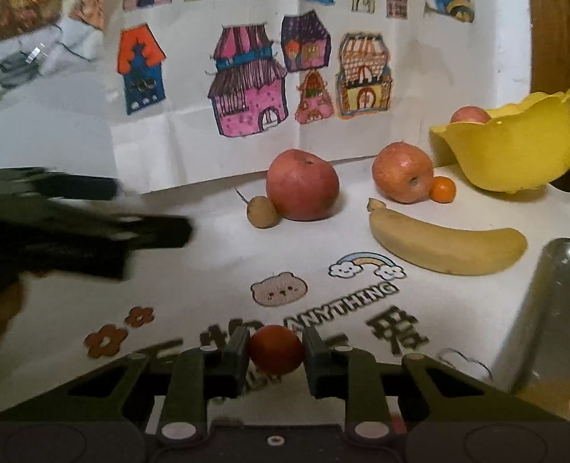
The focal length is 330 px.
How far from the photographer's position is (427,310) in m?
0.226

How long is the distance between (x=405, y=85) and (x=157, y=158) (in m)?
0.307

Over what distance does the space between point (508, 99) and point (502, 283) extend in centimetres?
39.5

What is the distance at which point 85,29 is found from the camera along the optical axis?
7.89 inches

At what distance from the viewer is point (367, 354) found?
3.53 inches

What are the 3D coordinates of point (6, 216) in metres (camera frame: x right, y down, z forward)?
(-0.108, -0.009, 0.094)

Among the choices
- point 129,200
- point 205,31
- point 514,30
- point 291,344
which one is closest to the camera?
point 291,344

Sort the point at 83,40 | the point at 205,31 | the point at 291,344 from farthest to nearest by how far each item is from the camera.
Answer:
the point at 205,31 > the point at 83,40 > the point at 291,344

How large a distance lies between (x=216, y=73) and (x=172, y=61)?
43 mm

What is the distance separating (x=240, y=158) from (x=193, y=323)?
17.3 centimetres

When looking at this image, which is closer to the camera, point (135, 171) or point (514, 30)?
point (135, 171)

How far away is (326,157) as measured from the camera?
0.364 meters

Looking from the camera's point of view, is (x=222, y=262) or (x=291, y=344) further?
(x=222, y=262)

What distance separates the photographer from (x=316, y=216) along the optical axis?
1.038 feet

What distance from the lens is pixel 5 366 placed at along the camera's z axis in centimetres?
14.5

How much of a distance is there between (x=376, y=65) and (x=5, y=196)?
37.2 cm

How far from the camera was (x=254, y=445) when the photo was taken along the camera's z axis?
0.050m

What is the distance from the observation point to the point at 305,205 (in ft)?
0.996

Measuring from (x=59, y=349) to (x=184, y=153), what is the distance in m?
0.198

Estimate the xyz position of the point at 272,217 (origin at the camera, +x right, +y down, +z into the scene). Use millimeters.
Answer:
(-13, -14, 320)

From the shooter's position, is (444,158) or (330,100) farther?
(444,158)

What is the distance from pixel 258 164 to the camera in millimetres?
329

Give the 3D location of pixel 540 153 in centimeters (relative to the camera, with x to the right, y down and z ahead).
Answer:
(27.9, -9.1, 27.4)
